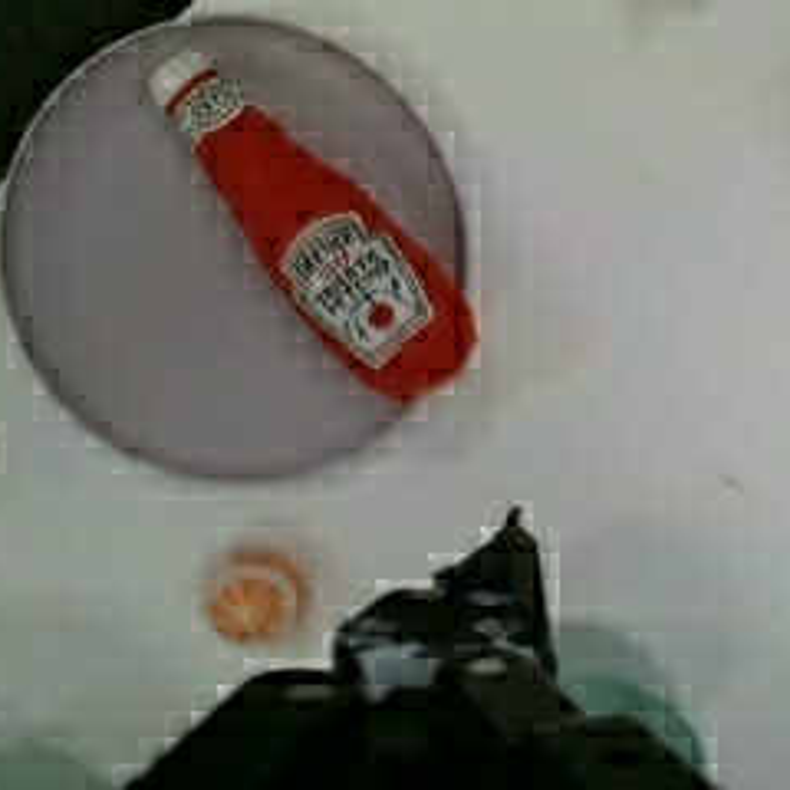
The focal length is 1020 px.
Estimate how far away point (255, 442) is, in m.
0.527
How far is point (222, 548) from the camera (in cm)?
53.3
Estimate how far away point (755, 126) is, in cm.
53.5
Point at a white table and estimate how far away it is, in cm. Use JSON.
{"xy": [758, 297], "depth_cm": 54.3}
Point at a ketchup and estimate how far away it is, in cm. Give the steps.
Position in the image: (320, 248)
Edge pixels: (154, 77), (452, 375)
Apparent size = sqrt((452 - 154)^2 + (375 - 77)^2) = 421 px
Physical size ≈ 20.5 cm
Distance from the camera = focal length * physical size / apparent size = 1020 * 20.5 / 421 = 49.7 cm
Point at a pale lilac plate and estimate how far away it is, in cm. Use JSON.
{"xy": [130, 330], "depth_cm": 51.6}
